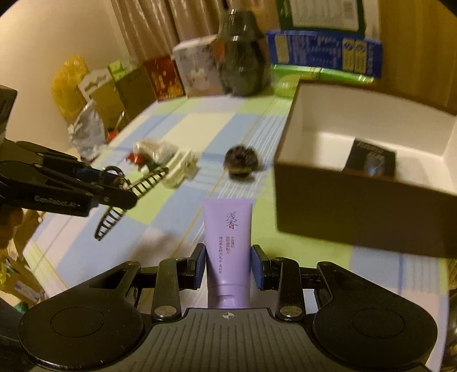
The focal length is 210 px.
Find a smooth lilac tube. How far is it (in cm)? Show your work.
Pixel: (227, 217)
Opposite edges: (206, 253), (250, 253)
Size in pixels = 250 - 206 = 44 px
True size ≈ 2.6 cm
Distance = focal length · true size / size in pixels = 210 · 2.6 / 44 = 12.4 cm
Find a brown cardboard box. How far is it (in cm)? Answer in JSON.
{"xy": [408, 213], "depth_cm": 15.7}
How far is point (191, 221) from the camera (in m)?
0.312
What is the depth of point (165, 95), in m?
0.654
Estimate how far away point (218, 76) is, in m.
0.548
